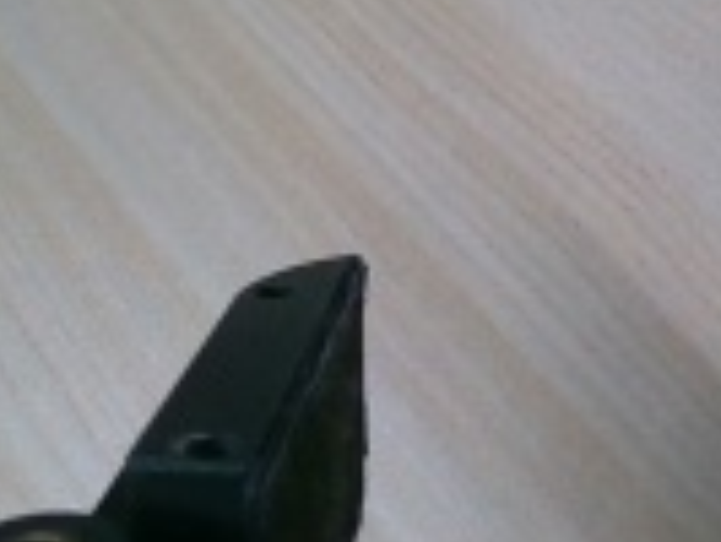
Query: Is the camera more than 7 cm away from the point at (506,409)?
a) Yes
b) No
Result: a
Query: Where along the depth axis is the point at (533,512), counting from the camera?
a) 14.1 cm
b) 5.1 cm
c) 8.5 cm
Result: a
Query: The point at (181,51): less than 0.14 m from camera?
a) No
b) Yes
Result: a
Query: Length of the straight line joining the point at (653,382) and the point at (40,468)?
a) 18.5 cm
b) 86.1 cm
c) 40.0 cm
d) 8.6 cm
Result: d
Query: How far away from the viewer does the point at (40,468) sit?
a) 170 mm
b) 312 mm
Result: a
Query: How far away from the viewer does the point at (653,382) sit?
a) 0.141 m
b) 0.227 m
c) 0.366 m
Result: a
